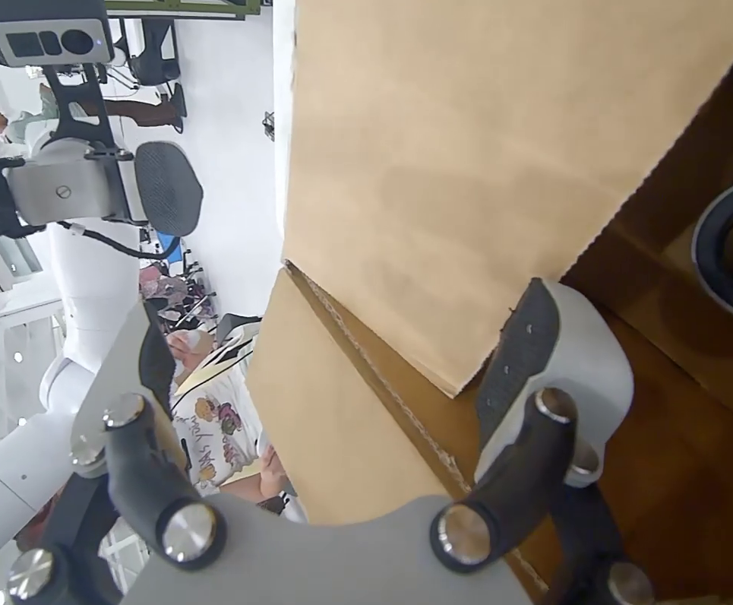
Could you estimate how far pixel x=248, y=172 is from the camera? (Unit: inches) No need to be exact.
I'd estimate 85 in.
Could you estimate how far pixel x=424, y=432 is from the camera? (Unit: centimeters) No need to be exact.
About 16 cm.
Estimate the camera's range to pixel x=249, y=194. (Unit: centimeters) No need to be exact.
Approximately 222 cm.
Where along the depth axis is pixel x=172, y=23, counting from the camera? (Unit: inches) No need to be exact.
Depth: 88 in.
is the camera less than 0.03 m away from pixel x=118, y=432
No
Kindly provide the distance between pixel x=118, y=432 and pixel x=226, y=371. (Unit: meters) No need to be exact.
approx 1.07 m
